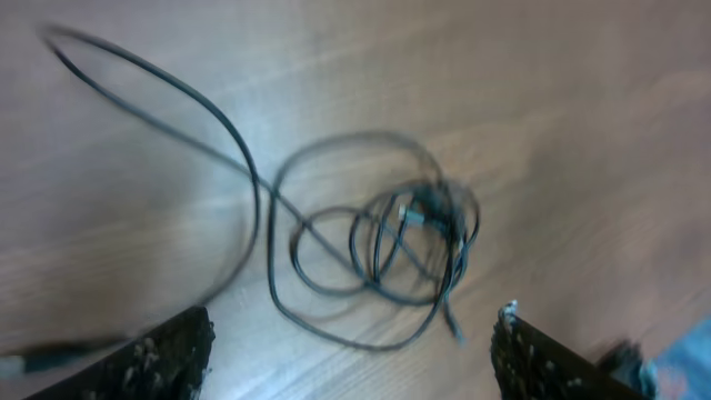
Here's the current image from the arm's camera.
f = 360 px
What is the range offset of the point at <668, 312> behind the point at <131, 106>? 12.2 inches.
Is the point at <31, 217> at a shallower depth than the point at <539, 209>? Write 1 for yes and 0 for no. 1
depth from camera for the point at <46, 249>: 10.1 inches.
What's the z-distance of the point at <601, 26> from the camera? 19.4 inches.
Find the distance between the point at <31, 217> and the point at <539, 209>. 19.9 inches.
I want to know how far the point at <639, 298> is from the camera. 21.8 inches.
